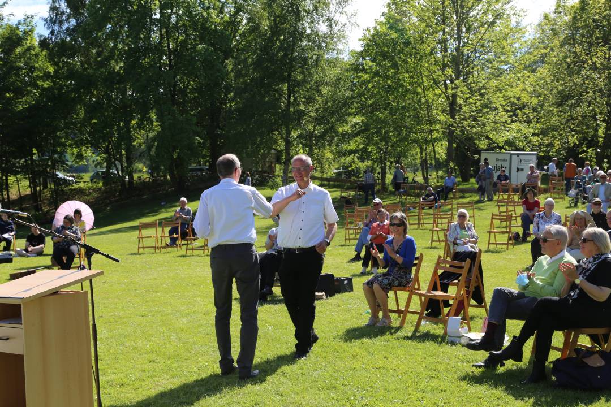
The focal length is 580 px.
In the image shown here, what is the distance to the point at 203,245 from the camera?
17328mm

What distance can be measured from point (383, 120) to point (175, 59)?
13.2 m

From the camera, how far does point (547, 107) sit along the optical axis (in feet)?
115

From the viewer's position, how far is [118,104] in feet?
111

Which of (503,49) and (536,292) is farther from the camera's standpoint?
(503,49)

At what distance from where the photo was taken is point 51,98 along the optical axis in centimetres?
3547

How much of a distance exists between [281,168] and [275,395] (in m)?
37.9

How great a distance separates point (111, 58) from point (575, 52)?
90.4 ft

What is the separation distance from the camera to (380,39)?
3222 cm

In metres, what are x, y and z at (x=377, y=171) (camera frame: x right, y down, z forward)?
(5.38, -2.38, 43.56)

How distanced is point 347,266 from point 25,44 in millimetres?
29538

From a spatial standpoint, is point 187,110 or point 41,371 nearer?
point 41,371

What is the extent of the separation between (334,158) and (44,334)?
3353 cm

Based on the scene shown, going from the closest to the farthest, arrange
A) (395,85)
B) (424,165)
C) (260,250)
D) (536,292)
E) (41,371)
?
(41,371) → (536,292) → (260,250) → (395,85) → (424,165)

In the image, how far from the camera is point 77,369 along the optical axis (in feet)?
12.4

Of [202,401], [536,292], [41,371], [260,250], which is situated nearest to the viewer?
[41,371]

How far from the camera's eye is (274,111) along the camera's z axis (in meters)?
31.2

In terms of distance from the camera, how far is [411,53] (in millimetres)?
31281

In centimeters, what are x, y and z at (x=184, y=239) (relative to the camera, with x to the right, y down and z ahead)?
(-395, 119, 1905)

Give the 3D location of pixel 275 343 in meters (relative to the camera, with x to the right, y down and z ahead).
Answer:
(-0.34, 1.60, 6.68)

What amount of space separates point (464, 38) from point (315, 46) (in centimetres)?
842

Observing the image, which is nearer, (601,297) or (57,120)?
(601,297)

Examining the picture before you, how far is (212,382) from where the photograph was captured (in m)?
5.34
